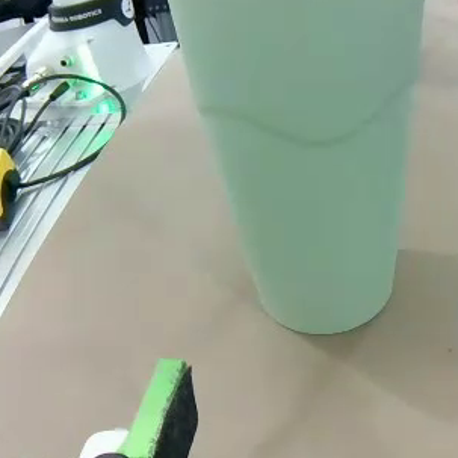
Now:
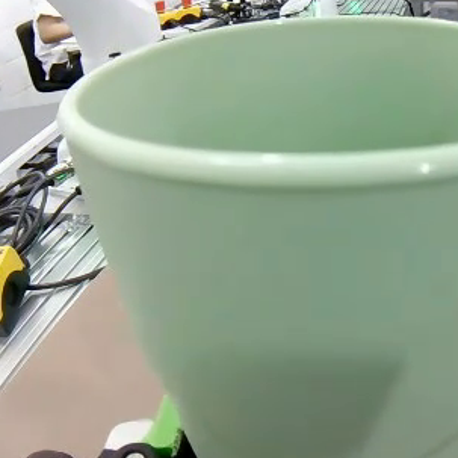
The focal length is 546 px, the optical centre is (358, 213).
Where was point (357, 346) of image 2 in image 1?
[366, 35]
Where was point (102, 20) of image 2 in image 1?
out of view
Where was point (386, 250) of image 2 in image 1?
out of view
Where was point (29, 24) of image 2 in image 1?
out of view
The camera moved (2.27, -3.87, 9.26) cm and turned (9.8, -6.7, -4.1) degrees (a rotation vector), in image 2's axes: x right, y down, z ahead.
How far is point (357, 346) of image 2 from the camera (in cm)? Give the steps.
Same point in image 1: (366, 35)
Lens distortion: too large to triangulate
Estimated depth ≈ 6.2 cm
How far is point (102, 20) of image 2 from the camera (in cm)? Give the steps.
Same point in image 1: out of view, so can't triangulate
Estimated depth ≈ 56.9 cm
